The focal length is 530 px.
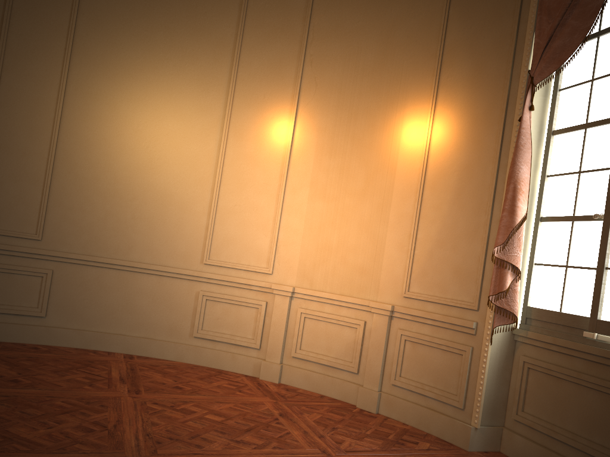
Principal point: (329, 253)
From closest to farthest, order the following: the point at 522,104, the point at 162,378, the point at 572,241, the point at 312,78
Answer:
the point at 572,241 → the point at 522,104 → the point at 162,378 → the point at 312,78

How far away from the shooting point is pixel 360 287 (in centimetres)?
456

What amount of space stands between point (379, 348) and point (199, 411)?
1.50 metres

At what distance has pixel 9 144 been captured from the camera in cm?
482

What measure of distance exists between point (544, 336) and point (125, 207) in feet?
12.8

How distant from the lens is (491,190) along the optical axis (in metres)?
3.80

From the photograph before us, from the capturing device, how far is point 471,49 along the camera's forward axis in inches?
162

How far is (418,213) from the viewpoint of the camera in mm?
4268

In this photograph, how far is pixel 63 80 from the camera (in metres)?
4.96

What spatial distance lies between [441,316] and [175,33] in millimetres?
3725

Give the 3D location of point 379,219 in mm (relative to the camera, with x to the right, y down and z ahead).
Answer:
(430, -282, 4514)

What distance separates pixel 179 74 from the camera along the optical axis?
204 inches

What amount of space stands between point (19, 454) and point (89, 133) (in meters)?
3.34

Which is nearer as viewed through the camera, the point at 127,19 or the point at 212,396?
the point at 212,396

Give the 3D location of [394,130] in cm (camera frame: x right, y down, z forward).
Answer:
(55, -105, 452)

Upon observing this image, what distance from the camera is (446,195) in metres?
4.12

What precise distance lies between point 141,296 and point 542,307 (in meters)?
3.62

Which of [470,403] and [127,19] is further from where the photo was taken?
[127,19]

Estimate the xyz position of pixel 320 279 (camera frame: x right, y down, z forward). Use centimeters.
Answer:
(-8, 24, 477)

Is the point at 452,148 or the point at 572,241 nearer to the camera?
the point at 572,241

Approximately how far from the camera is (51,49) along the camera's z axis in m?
4.93

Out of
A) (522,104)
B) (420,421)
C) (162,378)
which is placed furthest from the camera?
(162,378)

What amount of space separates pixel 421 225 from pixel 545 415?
5.41 feet
